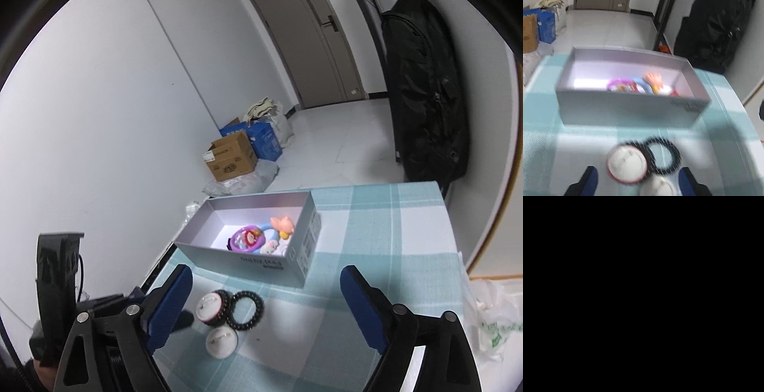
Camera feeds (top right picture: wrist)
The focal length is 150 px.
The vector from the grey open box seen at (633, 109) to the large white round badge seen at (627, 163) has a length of 60 mm.
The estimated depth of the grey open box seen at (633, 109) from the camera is 173 mm.
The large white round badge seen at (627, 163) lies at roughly 150 mm from the camera.
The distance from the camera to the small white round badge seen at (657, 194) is 141 mm.
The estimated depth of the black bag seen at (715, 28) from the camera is 427 mm.
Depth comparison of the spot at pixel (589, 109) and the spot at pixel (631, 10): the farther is the spot at pixel (631, 10).
